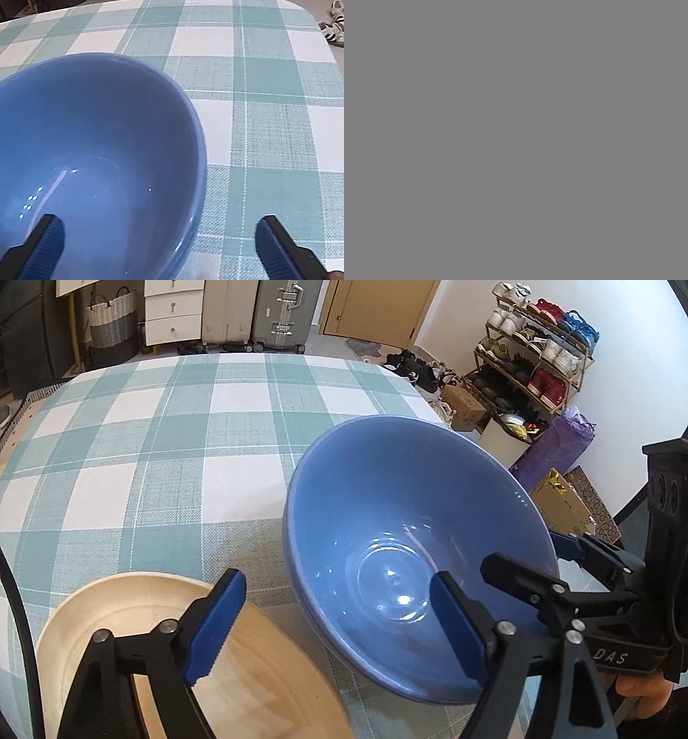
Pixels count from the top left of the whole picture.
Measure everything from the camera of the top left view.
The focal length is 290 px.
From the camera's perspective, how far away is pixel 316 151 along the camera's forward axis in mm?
239

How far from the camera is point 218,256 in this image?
0.632ft

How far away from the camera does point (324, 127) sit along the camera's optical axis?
25.5 centimetres

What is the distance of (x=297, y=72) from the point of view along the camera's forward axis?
311mm

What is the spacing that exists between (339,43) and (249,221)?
1265mm

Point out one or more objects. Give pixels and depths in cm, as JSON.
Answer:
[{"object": "large blue bowl", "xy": [70, 158], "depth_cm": 21.0}]

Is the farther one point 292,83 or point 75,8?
point 75,8

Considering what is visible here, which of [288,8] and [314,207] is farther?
[288,8]

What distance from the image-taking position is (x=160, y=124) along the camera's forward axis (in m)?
0.167

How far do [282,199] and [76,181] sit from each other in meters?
0.160

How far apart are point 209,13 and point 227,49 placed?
110 millimetres

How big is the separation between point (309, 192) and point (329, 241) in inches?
1.79

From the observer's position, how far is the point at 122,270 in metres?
0.162

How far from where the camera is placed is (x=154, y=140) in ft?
0.575

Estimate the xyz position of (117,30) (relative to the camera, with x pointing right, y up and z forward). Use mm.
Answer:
(-84, 171, 424)

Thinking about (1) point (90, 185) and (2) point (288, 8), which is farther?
(2) point (288, 8)

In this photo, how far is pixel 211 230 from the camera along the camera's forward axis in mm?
206

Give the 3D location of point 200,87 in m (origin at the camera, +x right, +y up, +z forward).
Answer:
(0.031, 0.057, 0.308)
